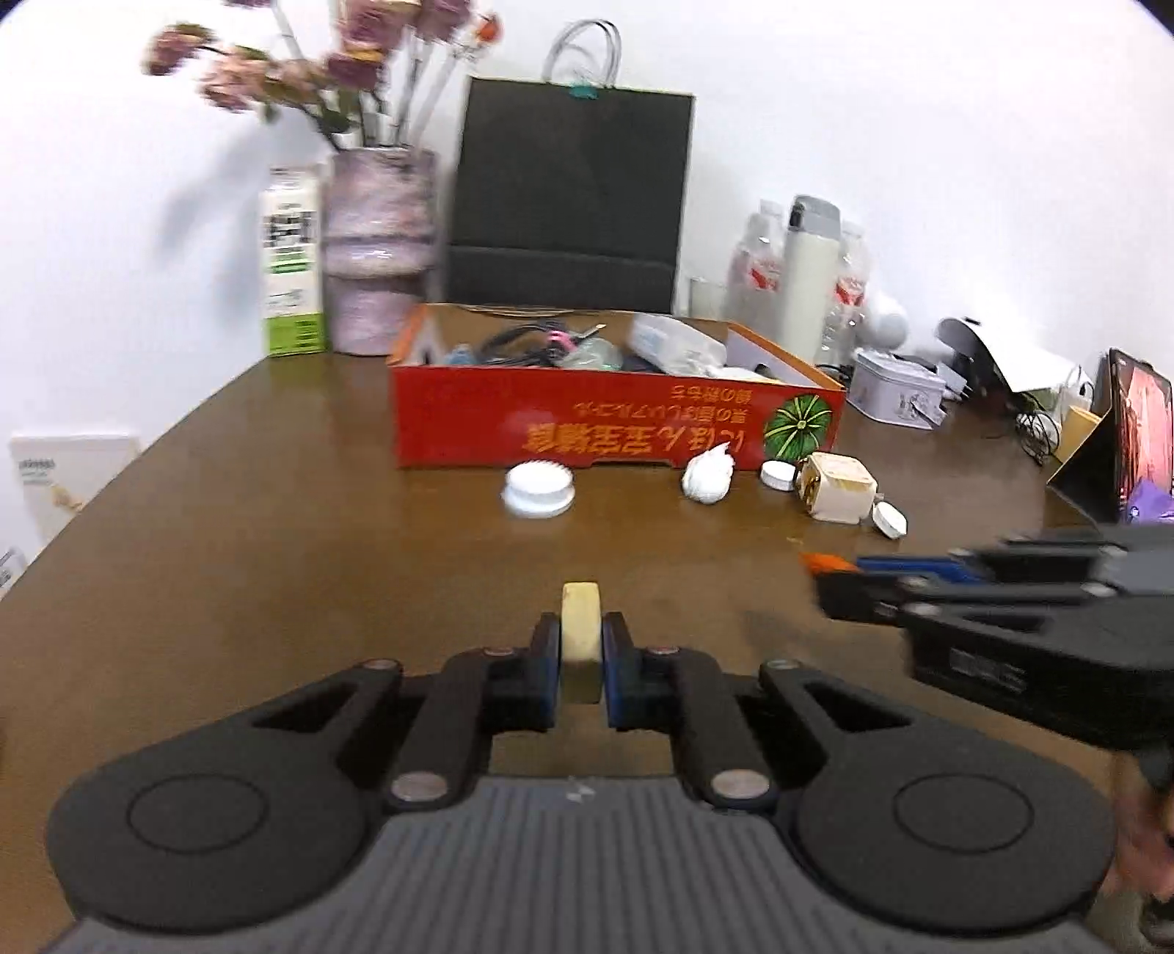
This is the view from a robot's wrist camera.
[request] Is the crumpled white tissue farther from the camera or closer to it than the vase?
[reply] closer
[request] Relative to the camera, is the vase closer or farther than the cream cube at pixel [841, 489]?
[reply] farther
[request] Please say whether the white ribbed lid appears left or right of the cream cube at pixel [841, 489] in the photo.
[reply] left
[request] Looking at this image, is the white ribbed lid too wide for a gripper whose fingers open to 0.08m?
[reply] no
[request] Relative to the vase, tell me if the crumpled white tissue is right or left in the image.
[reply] right
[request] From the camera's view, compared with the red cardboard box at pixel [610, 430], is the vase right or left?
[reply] left
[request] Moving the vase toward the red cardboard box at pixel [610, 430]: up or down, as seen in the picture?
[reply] down
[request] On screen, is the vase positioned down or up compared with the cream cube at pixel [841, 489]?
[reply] up
